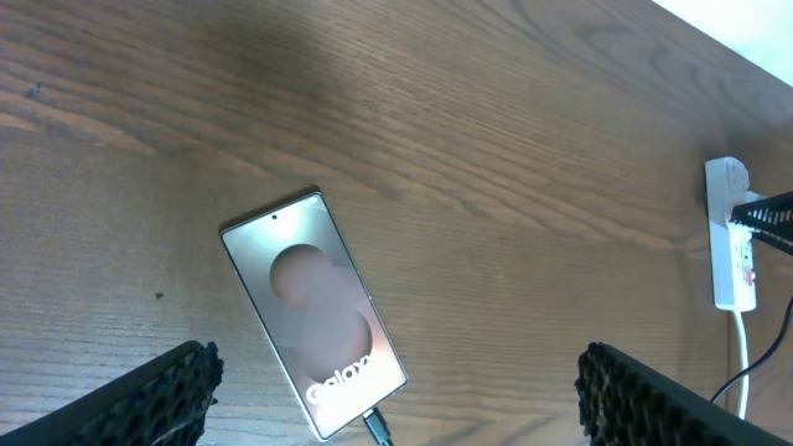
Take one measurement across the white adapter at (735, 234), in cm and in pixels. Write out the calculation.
Real span ≈ 20.9 cm
Edges: (732, 157), (740, 312)
Span in the image = √((740 − 732)² + (312 − 157)²) = 155 px
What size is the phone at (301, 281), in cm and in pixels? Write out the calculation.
Real span ≈ 16.3 cm
Edges: (268, 210), (364, 412)
Span in the image = √((364 − 268)² + (412 − 210)²) = 224 px
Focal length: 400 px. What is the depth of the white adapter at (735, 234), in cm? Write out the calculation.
Depth = focal length × real span / span in the image = 400 × 20.9 / 155 = 53.9 cm
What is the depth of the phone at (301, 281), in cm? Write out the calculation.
Depth = focal length × real span / span in the image = 400 × 16.3 / 224 = 29.1 cm
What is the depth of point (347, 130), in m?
0.327
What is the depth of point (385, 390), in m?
0.306
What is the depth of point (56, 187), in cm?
23.7
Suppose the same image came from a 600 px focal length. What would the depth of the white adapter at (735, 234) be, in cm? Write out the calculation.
Depth = focal length × real span / span in the image = 600 × 20.9 / 155 = 80.9 cm
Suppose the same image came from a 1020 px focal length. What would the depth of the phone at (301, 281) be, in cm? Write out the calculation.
Depth = focal length × real span / span in the image = 1020 × 16.3 / 224 = 74.2 cm
